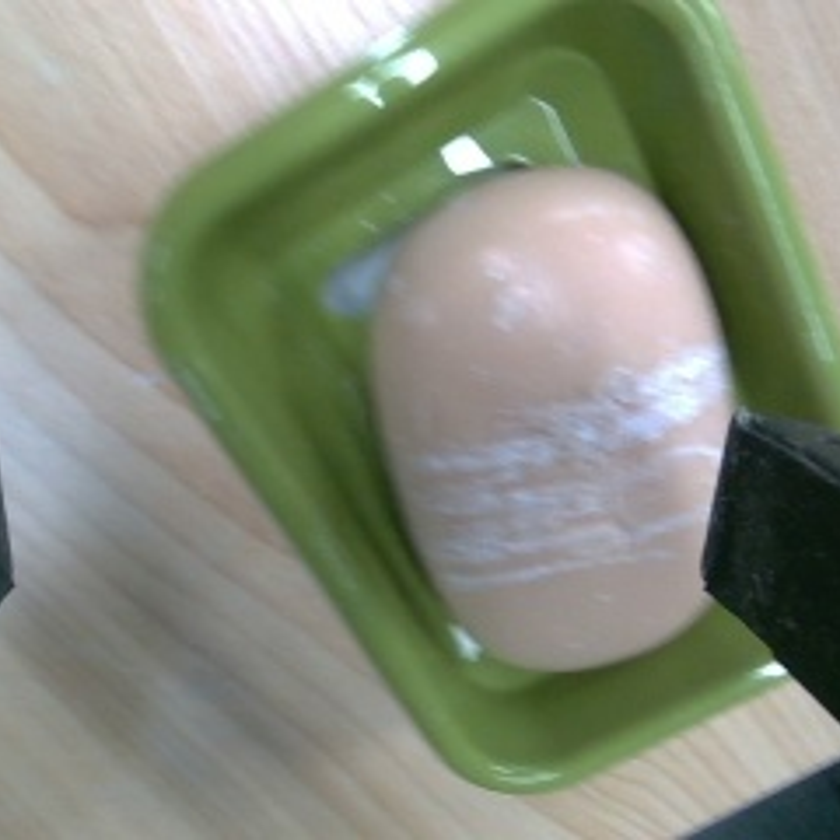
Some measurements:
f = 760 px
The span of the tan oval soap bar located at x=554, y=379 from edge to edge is 5.8 cm.
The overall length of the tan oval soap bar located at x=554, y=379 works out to 9.0 cm.
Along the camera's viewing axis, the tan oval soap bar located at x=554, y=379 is 12.1 cm out.
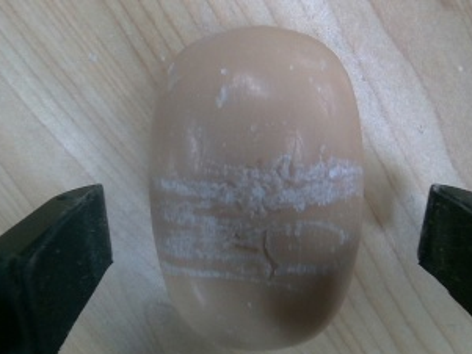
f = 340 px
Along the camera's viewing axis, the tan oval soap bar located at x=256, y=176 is 8.2 cm out.
